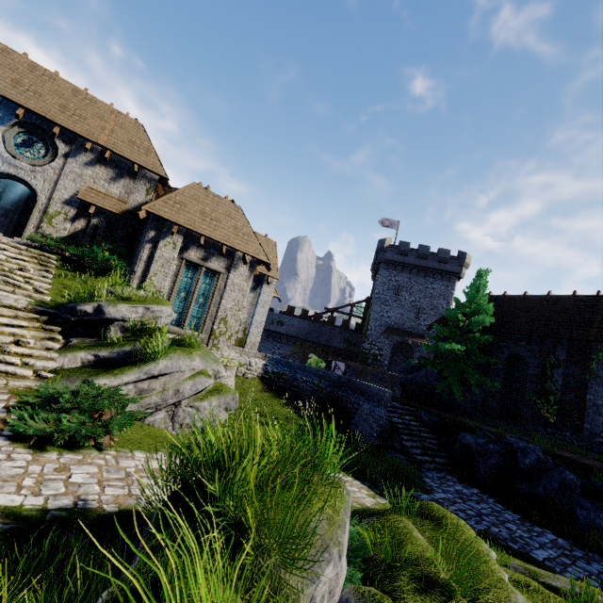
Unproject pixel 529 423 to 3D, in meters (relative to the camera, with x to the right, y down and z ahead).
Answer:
(13.32, 7.11, 17.58)

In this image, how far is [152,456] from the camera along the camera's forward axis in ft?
21.5

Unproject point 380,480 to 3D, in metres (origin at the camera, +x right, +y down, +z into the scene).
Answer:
(2.61, 5.95, 10.00)

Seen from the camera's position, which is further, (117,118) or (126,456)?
(117,118)

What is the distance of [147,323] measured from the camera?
9.74 m

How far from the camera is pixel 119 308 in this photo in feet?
30.5

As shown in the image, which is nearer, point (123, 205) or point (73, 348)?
point (73, 348)

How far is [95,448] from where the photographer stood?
6.09 metres

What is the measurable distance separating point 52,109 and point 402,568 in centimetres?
2156

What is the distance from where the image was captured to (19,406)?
6309 mm

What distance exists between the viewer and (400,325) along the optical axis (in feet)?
127

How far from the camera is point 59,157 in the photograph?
48.5ft

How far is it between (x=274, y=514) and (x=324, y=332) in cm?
3898

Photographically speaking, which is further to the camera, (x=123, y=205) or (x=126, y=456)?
(x=123, y=205)

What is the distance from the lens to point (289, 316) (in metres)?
43.3

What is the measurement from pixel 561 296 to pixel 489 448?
12860 millimetres

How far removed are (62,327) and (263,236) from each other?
1562 cm

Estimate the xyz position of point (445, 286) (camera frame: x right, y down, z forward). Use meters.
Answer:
(18.54, -1.88, 38.91)

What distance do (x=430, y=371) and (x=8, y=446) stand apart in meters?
19.9

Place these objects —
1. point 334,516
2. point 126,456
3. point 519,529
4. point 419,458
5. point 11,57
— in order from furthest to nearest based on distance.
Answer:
point 11,57 → point 419,458 → point 519,529 → point 126,456 → point 334,516

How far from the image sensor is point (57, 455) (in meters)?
5.39

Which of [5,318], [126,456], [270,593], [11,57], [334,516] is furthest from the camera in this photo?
[11,57]

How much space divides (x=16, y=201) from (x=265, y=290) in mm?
15778
